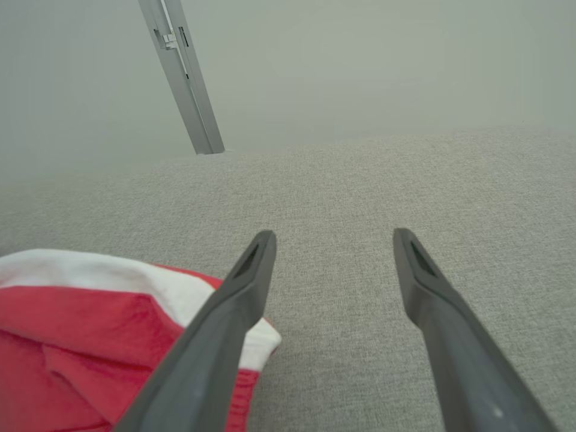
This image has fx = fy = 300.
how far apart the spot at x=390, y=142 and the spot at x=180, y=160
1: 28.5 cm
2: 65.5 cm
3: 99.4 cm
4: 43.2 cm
1: 28.5 cm
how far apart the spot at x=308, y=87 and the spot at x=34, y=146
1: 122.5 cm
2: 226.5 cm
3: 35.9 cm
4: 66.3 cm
4: 66.3 cm
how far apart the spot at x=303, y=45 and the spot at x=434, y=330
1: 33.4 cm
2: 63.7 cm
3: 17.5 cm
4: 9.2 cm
2: 63.7 cm
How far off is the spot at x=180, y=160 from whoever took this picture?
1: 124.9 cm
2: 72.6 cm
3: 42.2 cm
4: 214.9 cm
3: 42.2 cm
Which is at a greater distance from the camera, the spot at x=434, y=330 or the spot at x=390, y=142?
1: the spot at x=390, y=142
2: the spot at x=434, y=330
1: the spot at x=390, y=142
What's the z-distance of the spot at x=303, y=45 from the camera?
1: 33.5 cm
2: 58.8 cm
2: 58.8 cm
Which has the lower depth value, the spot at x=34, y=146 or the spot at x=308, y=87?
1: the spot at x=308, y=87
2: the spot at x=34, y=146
1: the spot at x=308, y=87
